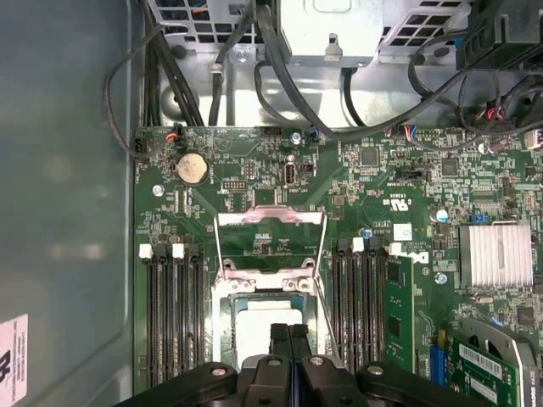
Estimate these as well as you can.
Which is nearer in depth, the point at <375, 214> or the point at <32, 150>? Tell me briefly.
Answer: Going with the point at <32, 150>.
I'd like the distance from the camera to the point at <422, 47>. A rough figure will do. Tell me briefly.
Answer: 230 mm.
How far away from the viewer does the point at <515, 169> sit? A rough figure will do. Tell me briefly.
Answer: Around 241 mm.
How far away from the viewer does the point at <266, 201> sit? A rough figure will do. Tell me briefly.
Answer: Roughly 232 mm.
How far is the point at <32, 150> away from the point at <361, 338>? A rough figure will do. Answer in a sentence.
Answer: I get 213 mm.
